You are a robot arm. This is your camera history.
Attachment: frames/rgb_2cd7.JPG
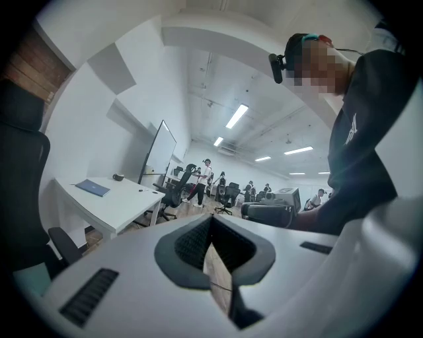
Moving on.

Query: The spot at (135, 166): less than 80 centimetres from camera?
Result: no
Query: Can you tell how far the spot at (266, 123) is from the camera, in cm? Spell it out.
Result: two hundred eighty-six centimetres
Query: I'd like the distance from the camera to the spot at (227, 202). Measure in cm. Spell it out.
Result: three hundred ten centimetres
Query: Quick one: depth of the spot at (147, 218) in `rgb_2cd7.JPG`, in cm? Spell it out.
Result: one hundred fifty-seven centimetres
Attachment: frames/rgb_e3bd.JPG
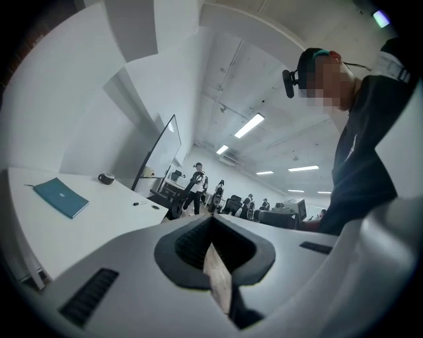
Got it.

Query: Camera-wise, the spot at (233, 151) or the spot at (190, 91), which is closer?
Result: the spot at (190, 91)
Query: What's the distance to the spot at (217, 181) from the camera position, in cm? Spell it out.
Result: five hundred centimetres
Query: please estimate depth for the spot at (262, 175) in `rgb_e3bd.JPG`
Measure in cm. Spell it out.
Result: five hundred twenty-four centimetres
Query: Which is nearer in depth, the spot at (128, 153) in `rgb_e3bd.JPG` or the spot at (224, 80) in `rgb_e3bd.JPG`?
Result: the spot at (128, 153) in `rgb_e3bd.JPG`
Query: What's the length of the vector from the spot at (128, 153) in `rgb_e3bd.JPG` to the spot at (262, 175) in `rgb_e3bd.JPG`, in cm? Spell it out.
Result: five hundred seventy-eight centimetres
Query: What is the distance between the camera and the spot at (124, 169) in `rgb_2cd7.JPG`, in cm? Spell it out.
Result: one hundred eighteen centimetres
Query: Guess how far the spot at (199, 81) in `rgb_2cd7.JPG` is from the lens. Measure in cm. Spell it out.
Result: one hundred eighty-six centimetres
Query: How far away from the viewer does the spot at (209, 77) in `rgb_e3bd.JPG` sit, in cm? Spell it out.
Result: one hundred sixty-six centimetres
